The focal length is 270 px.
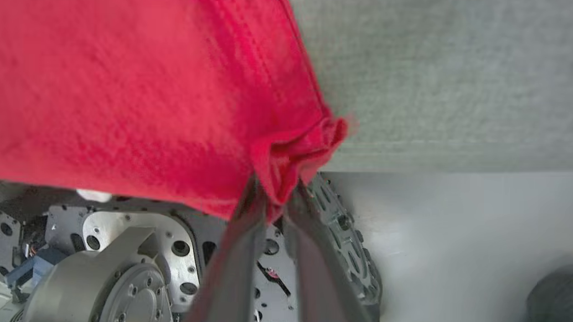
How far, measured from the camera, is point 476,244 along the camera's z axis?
18.9 cm

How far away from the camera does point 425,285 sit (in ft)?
0.71

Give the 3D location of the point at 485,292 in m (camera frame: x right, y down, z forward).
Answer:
(0.150, 0.100, 0.206)

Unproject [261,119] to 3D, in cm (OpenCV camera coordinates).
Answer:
(-1.0, -1.7, 10.8)

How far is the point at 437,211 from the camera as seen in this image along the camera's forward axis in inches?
7.21

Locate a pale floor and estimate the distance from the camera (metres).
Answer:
(471,231), 0.184 metres

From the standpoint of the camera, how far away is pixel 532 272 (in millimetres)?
198

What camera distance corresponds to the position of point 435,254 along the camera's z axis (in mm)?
196

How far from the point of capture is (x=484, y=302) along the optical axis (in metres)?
0.21

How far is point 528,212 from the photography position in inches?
7.49

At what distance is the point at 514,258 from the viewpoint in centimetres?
19.1
